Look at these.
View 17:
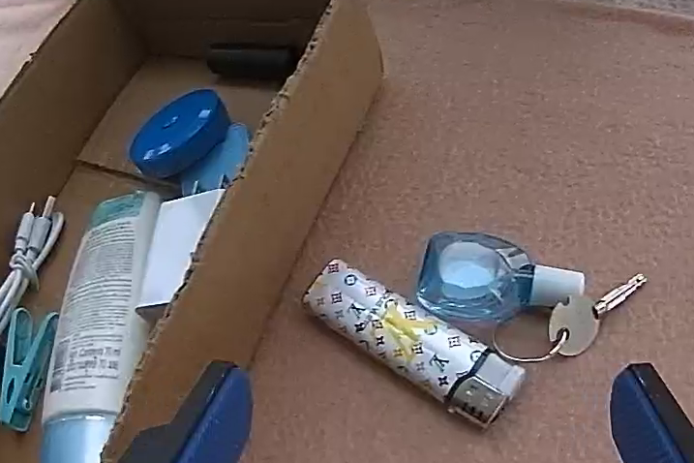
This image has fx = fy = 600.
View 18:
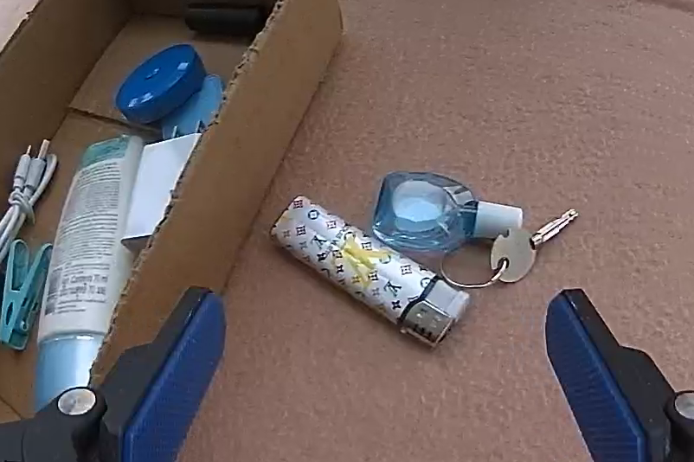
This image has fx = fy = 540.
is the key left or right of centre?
right

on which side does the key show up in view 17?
right

